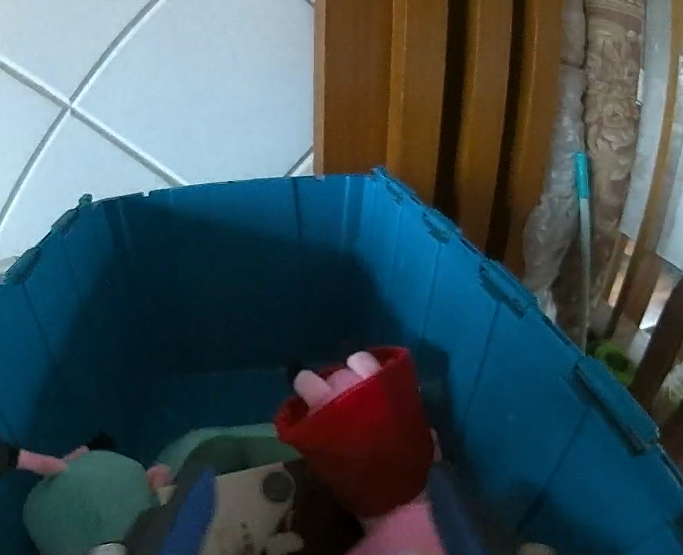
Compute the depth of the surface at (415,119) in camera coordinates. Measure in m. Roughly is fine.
Close to 0.69 meters.
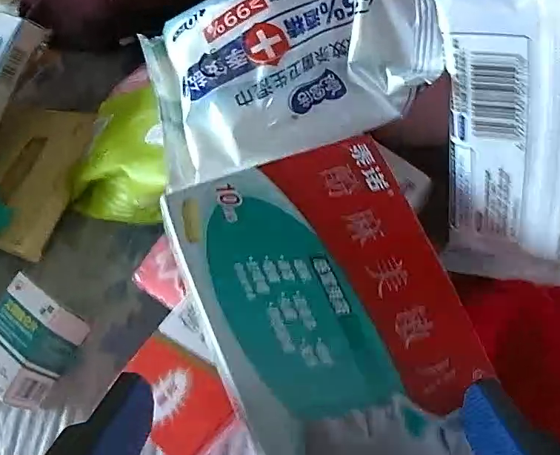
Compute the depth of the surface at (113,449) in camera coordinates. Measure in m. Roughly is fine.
Close to 0.08 meters.
